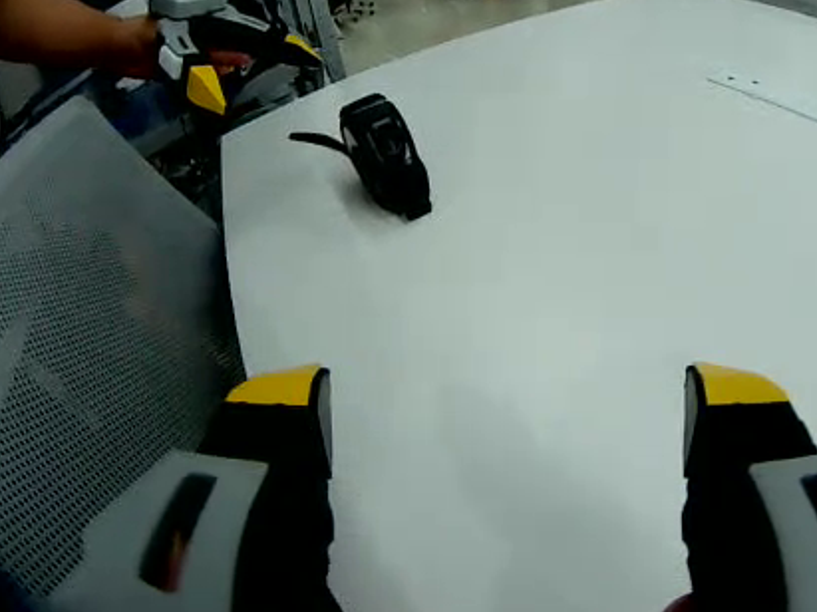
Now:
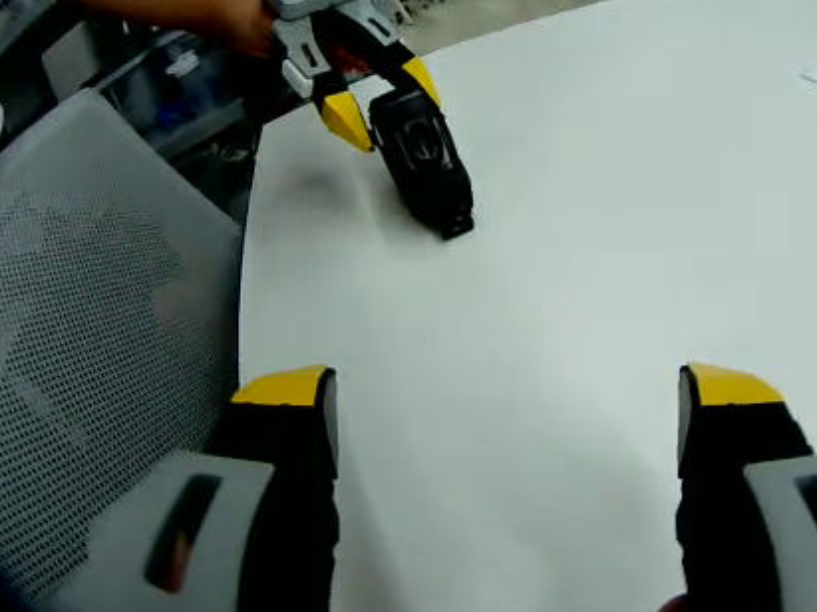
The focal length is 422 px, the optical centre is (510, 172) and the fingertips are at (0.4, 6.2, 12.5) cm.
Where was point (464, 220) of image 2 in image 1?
[425, 211]
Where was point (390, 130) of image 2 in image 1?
[361, 130]
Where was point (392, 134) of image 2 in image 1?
[363, 134]
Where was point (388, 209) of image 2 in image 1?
[354, 202]
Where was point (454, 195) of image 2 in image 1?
[415, 188]
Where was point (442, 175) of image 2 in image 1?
[405, 169]
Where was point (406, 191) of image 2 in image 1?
[373, 185]
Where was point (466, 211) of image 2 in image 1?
[426, 203]
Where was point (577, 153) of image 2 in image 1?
[514, 153]
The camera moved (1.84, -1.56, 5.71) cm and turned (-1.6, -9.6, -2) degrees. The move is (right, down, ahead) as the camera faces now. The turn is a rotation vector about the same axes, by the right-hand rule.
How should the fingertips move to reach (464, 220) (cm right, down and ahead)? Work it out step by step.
Match in image 1: (425, 211)
Lens distortion: small
Without the rotation = (425, 211) rotated by (1.6, 9.6, 2) degrees = (496, 197)
Disparity in x = 496 - 464 = 32 px
Pixels from centre = 496 - 510 = -14 px
Depth = (focal length × move right - pixels from centre × move ahead) / disparity = (422 × 1.84 - (-14) × 5.71) / 32 = (776.48 - (-79.94)) / 32 = 856.42 / 32 = 26.8 cm
Right of the camera = (x - centre x) × depth / focal length = (464 - 510) × 26.8 / 422 = -2.9 cm
Down from the camera = (y - centre y) × depth / focal length = (220 - 172) × 26.8 / 422 = 3.0 cm
Offset = (right, down, depth) - fingertips = (-2.9, 3.0, 26.8) - (0.4, 6.2, 12.5) = (-3.3, -3.2, 14.3) cm
Would the fingertips close on that exact spot? no
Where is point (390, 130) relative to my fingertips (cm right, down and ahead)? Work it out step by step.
Match in image 1: (361, 130)
Lens distortion: too large to triangulate
Depth ≈ 26.4 cm
Right of the camera ≈ -7.8 cm
Down from the camera ≈ -2.8 cm
Offset = (right, down, depth) - fingertips = (-7.8, -2.8, 26.4) - (0.4, 6.2, 12.5) = (-8.2, -9.0, 13.9) cm
Would the fingertips close on that exact spot? no
